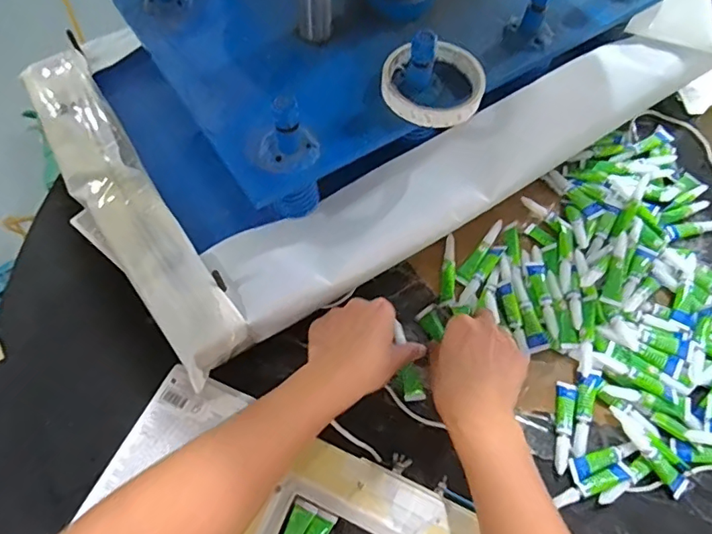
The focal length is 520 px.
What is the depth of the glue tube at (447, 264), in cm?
53.8
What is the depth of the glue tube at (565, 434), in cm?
47.4
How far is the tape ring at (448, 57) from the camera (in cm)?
45.9
